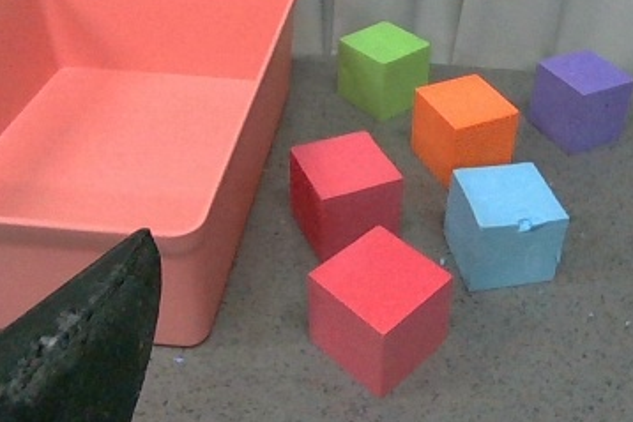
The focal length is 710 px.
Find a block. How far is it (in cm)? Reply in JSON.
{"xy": [379, 299], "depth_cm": 38.0}
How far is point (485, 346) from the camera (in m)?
0.43
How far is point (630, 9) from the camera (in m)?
0.68
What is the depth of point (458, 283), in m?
0.47
